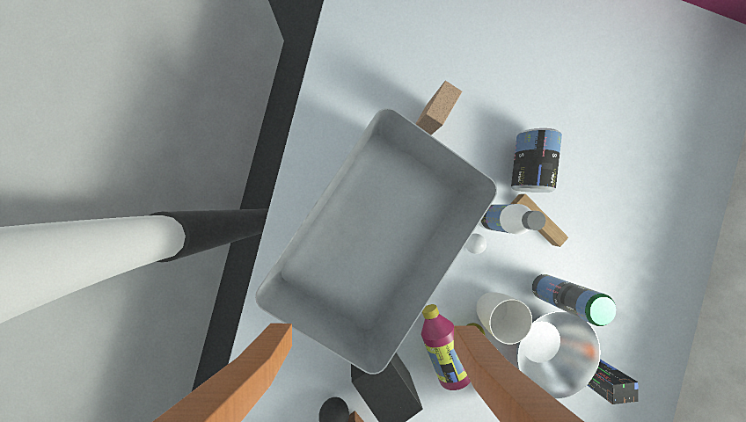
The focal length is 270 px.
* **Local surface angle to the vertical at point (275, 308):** 0 deg
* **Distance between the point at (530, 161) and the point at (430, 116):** 212 millimeters
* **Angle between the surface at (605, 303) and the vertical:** 90 deg
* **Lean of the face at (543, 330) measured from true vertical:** 90 deg
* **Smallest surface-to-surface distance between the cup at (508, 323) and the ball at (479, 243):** 84 millimeters
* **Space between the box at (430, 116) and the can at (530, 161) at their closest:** 150 millimeters
